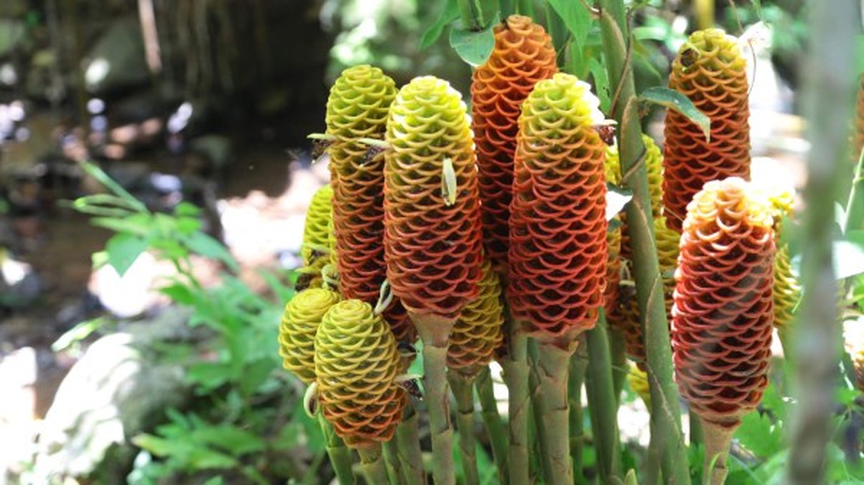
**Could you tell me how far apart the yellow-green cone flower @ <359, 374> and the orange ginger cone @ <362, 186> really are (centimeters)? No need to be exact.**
Approximately 15 cm

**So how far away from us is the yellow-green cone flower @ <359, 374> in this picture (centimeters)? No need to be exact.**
Approximately 125 cm

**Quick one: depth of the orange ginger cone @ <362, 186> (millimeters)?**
Approximately 1257 mm

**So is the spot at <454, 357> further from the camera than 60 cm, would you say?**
Yep

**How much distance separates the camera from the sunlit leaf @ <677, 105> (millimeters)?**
Approximately 1244 mm

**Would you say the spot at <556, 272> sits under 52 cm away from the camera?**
Nope

